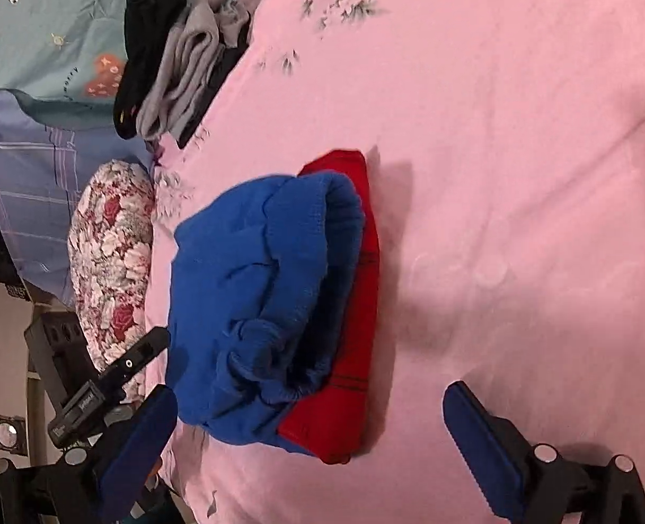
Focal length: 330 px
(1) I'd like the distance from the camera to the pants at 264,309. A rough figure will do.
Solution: ~15 cm
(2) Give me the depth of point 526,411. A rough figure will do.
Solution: ~9 cm
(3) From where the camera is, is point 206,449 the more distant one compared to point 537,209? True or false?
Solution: true
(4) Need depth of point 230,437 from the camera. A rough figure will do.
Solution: ~18 cm
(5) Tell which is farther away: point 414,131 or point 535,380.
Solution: point 414,131
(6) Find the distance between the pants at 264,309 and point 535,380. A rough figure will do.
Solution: ~12 cm
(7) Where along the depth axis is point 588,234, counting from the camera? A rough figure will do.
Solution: ~9 cm
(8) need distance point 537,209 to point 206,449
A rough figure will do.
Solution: ~32 cm
